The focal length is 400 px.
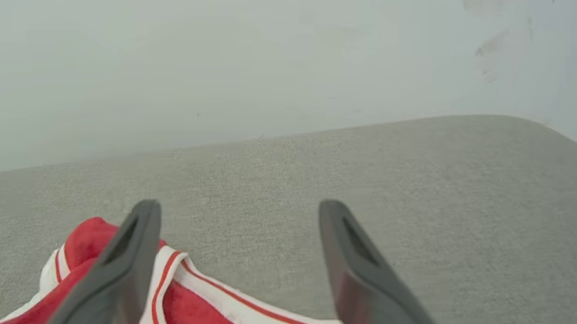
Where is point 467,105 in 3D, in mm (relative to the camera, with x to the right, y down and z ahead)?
(279, -88, 670)

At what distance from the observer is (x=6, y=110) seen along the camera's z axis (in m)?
0.591

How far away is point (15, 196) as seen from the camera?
1.257 feet

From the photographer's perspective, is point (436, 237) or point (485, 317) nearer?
point (485, 317)

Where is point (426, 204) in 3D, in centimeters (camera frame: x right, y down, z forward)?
(11.0, 3.4, 33.4)

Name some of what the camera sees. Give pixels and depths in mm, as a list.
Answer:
- white wall [203, 24]: 566 mm

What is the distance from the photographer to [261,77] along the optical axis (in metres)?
0.612

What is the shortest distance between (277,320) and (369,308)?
0.172 metres

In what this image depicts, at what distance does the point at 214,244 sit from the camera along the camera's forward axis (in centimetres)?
29.8

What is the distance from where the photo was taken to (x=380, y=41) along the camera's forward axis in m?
0.607

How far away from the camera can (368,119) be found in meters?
0.666

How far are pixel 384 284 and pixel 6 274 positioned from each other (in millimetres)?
315

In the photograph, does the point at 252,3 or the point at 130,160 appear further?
the point at 252,3

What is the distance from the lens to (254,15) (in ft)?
1.870

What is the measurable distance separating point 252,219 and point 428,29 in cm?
43.1

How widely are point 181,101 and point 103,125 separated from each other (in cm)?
13.7

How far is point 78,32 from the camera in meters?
0.549
